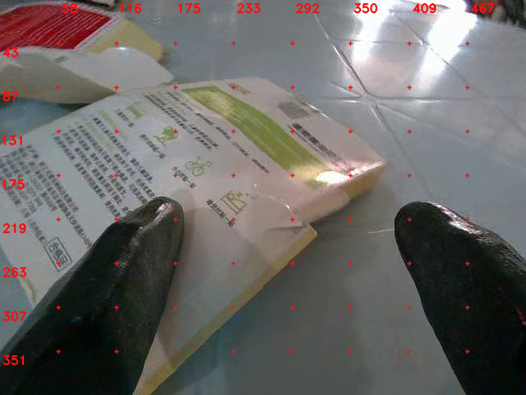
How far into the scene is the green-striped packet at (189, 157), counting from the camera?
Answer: 122 millimetres.
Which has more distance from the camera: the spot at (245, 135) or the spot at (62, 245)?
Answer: The spot at (245, 135).
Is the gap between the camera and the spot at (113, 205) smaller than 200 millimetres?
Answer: Yep.
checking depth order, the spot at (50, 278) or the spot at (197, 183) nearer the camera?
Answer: The spot at (50, 278).
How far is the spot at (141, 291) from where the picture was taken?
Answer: 71 millimetres.
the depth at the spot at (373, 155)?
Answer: 143 millimetres.
